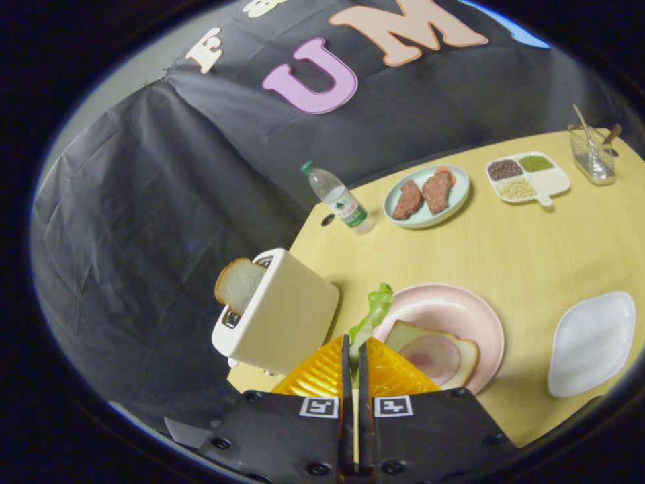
Prompt: What's the range from the camera to point (308, 124)? (Unit: cm) Round it.
Response: 67

Prompt: What's the range from the camera to point (193, 222)? (Unit: cm) Round it.
Response: 72

Prompt: What's the range from the camera to point (329, 102)? (Unit: cm) Round it.
Response: 58

Prompt: What's the range from the camera to point (259, 197)? (Unit: cm) Round it.
Response: 88

Prompt: What's the range from the camera to point (363, 156)? (Unit: cm) Round it.
Response: 71

Prompt: What's the range from the camera to point (420, 386)? (Unit: cm) Round it.
Response: 7

